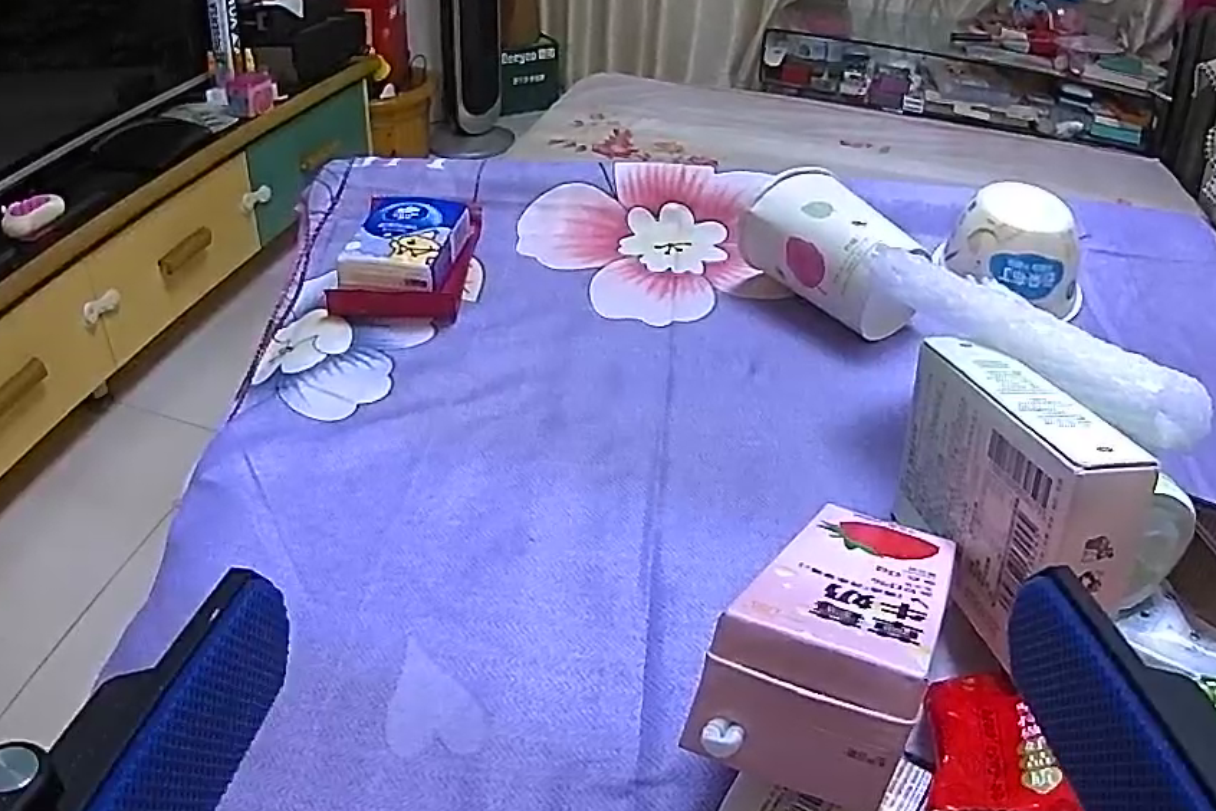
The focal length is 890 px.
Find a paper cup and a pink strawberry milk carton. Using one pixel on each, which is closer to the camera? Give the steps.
Paper cup: at (805, 232), depth ≈ 42.8 cm
Pink strawberry milk carton: at (814, 673), depth ≈ 17.7 cm
Compare the depths: 17.7 < 42.8
Closer to the camera: pink strawberry milk carton
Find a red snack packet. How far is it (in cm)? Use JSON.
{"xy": [998, 771], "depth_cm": 18.8}
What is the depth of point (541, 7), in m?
2.845
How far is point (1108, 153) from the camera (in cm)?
223.0
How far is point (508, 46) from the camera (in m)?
2.642
